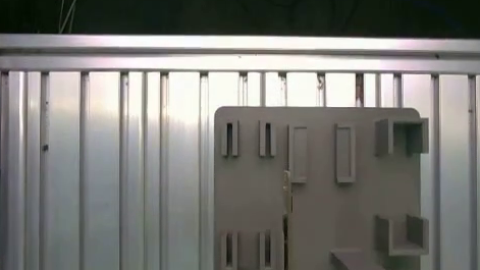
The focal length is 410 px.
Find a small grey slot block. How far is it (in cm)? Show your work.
Location: (410, 135)
Endpoints: (375, 137), (427, 137)
Apparent span = 427 − 375 = 52 px
Actual span ≈ 4.7 cm
Distance from the camera = focal length × actual span ÷ apparent span = 410 × 4.7 ÷ 52 = 37.1 cm
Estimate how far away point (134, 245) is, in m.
0.402
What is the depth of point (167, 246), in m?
0.403
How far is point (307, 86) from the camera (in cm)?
41.3
